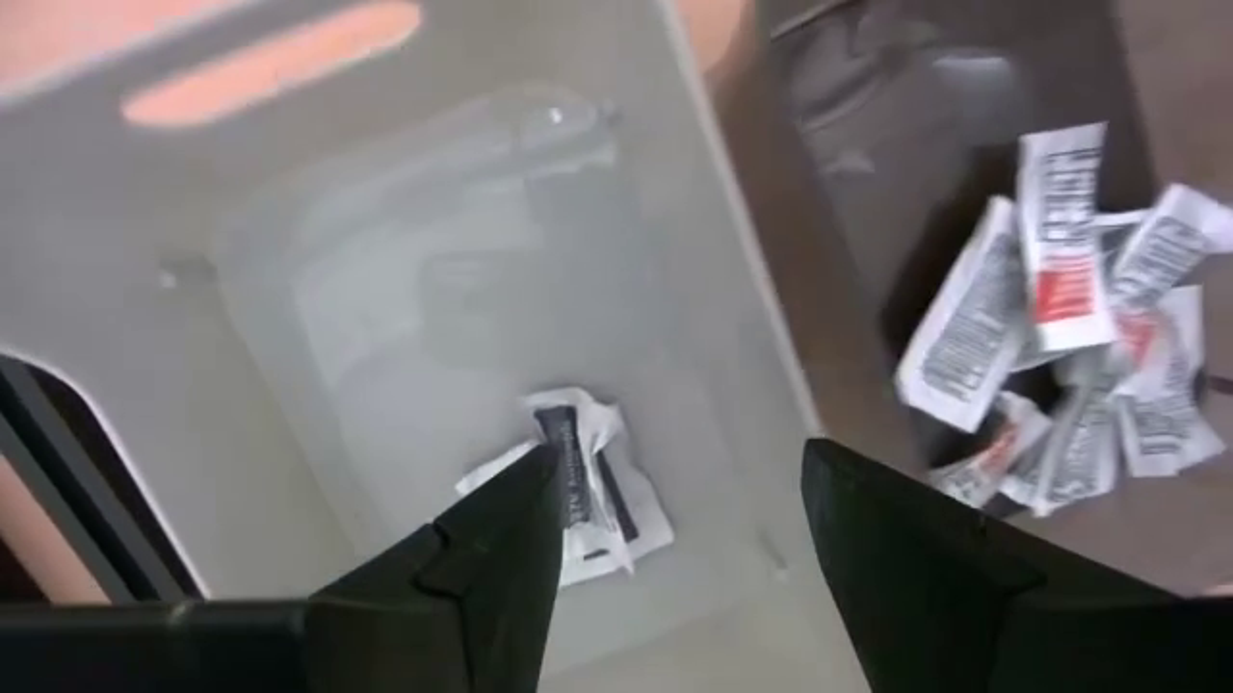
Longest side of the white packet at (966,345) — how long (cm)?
approximately 5.3 cm
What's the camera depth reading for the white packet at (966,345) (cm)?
approximately 17.9 cm
